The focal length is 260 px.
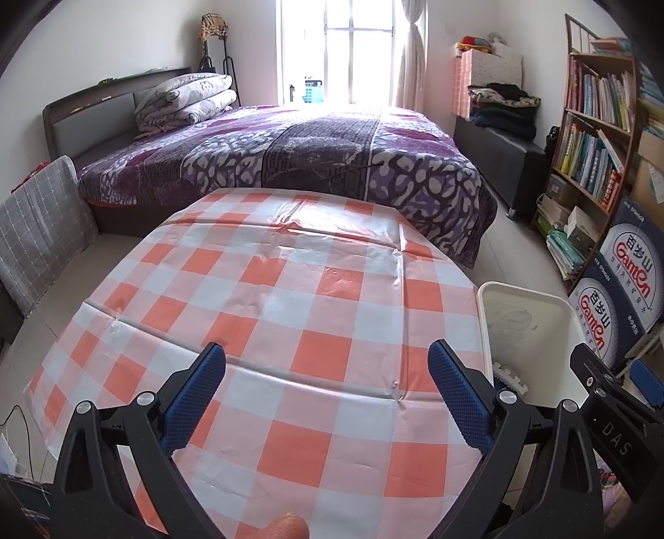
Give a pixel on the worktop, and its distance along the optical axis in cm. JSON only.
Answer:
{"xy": [291, 299], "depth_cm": 32.0}

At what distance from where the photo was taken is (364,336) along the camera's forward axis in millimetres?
280

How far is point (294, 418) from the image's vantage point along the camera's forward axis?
210 mm

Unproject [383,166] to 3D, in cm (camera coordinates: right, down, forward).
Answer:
(12.5, -24.1, 52.6)

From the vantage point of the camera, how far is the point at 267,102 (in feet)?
7.145

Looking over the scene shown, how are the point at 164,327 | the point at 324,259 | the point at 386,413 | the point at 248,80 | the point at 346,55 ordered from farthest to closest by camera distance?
the point at 248,80 → the point at 346,55 → the point at 324,259 → the point at 164,327 → the point at 386,413

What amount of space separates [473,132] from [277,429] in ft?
6.792

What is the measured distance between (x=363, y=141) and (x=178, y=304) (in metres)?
0.569

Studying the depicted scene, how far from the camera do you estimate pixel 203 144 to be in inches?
26.39

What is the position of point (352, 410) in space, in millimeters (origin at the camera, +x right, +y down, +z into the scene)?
(24, 128, 217)

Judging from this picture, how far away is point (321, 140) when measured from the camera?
58.9 centimetres

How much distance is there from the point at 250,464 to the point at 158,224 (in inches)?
36.43

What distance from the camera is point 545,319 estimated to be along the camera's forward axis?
0.334 meters

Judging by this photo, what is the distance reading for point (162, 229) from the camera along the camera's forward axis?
45.1 cm

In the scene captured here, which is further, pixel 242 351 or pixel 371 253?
pixel 371 253

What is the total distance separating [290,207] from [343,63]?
2.366m

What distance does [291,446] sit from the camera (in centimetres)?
18.9

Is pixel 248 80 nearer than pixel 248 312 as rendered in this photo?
No
